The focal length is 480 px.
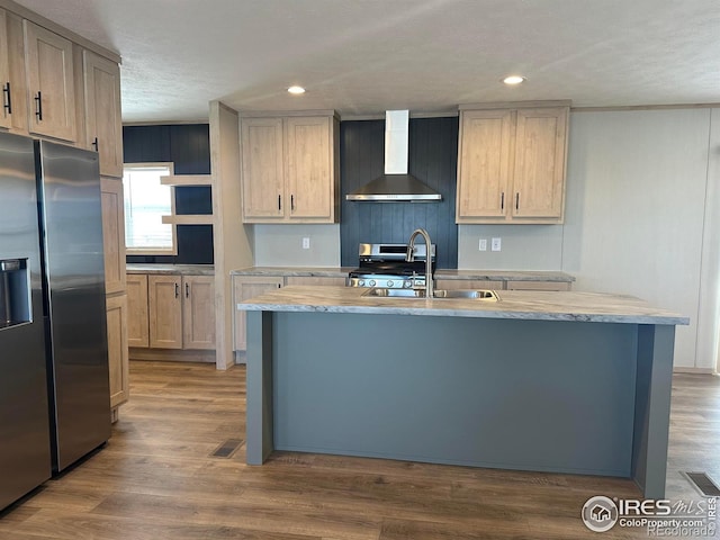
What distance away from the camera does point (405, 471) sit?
2.61 m

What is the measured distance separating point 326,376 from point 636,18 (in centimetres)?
255

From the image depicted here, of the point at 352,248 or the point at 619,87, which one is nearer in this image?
the point at 619,87

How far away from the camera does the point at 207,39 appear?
112 inches

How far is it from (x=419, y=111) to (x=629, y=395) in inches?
125

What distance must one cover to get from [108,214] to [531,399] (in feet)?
9.18

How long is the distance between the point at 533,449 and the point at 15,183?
9.44 ft

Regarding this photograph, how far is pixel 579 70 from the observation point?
339 cm

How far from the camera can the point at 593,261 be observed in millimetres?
4613

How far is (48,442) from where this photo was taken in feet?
7.88

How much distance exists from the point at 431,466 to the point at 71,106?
2896mm

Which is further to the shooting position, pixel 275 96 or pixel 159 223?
pixel 159 223

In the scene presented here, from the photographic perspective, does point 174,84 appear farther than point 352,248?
No

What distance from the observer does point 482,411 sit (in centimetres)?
263

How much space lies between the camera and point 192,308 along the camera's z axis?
4.60 m

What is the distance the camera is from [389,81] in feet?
12.1

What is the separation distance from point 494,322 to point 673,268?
292cm

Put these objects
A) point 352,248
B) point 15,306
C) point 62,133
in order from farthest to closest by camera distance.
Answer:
point 352,248
point 62,133
point 15,306

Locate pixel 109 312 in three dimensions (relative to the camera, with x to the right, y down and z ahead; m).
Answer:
(-1.61, 0.27, 3.09)

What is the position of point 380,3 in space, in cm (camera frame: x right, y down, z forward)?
(10, -132, 238)

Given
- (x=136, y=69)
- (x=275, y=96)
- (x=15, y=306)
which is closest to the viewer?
(x=15, y=306)

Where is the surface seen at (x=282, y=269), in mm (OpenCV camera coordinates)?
(-773, -6, 4824)

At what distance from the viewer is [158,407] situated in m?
3.52
